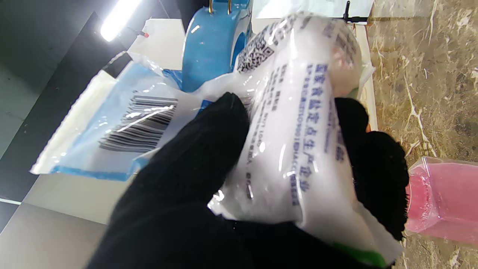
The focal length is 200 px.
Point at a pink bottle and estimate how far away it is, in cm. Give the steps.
Location: (442, 189)
Opposite edges: (442, 159), (442, 237)
Size in the image = 237 − 159 = 78 px
Real size ≈ 6.7 cm
Distance from the camera = focal length × real size / size in the image = 200 × 6.7 / 78 = 17.2 cm
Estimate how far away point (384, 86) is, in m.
0.54
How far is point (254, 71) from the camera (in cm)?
9.2
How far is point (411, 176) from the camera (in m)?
0.18
